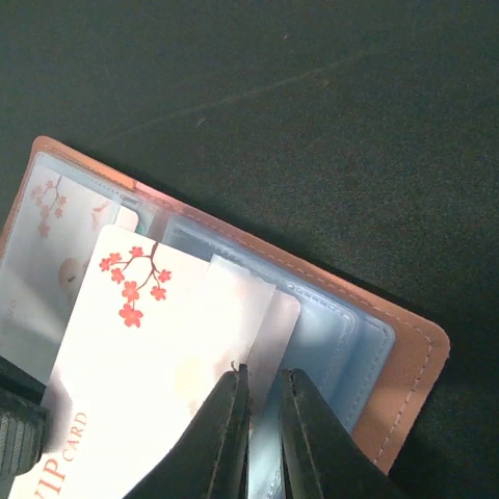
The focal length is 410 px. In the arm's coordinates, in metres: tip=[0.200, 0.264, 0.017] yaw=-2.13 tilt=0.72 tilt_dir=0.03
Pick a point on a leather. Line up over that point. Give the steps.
Leather: pixel (419, 353)
Where the gripper would land: (267, 391)
Offset right in the picture ≈ 0.034 m
Offset up in the picture ≈ 0.010 m
Picture right, in the arm's axes = (cos(yaw), sin(yaw)) = (cos(-2.13), sin(-2.13)) = (-0.531, -0.848)
Picture up, in the arm's axes = (-sin(yaw), cos(yaw)) = (0.848, -0.531)
Move = offset right · picture right + offset up · picture up = 0.034 · (-0.531, -0.848) + 0.010 · (0.848, -0.531) = (-0.010, -0.034) m
New position = tip + move = (0.200, 0.264) + (-0.010, -0.034) = (0.190, 0.230) m
Length of the move = √((-0.010)² + (-0.034)²) = 0.035 m
Lined up already (within 0.02 m)? 0.035 ≥ 0.02, so no
